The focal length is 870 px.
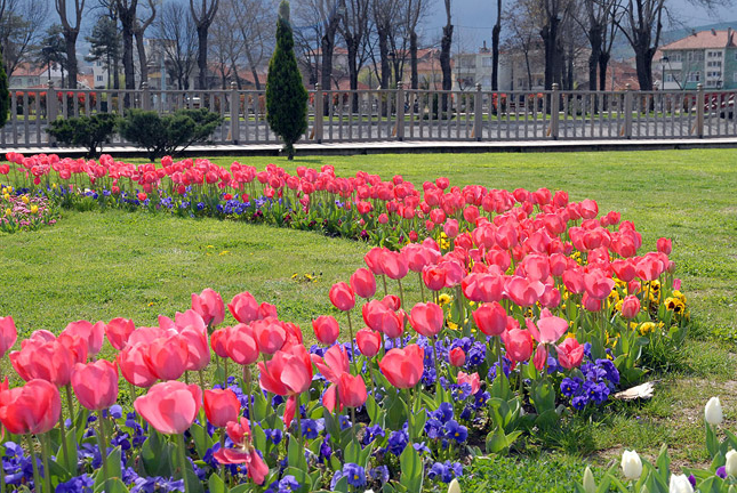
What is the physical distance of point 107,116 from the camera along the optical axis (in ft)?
57.5

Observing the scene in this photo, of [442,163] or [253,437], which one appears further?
[442,163]

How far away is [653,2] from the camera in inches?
1843

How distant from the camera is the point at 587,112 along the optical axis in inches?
2107

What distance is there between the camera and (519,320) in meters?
4.01

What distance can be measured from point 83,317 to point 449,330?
7.91ft

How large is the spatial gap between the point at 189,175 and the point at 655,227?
180 inches

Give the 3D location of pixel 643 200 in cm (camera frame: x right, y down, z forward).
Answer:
(342, -58, 1085)

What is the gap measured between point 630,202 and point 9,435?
9.07 m

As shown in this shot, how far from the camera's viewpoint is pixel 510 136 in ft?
84.9

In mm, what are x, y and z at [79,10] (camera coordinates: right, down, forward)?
(-16065, -13112, 48550)

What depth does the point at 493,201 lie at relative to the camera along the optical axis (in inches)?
228

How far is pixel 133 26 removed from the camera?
46797 millimetres

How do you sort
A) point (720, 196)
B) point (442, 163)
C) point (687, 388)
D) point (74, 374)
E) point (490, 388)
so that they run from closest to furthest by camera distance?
point (74, 374), point (490, 388), point (687, 388), point (720, 196), point (442, 163)

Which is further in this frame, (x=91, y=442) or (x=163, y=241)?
(x=163, y=241)

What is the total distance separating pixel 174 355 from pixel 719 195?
10.4 meters

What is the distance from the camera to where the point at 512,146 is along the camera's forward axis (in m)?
21.6

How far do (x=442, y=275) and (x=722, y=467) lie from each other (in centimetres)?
125

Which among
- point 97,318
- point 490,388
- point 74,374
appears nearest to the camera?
point 74,374

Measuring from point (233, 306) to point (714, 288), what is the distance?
4.06 m

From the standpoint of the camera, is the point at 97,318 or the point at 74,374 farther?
the point at 97,318

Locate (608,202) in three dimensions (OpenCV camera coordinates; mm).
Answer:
(2913, -534, 10600)

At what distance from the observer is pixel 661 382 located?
393 centimetres
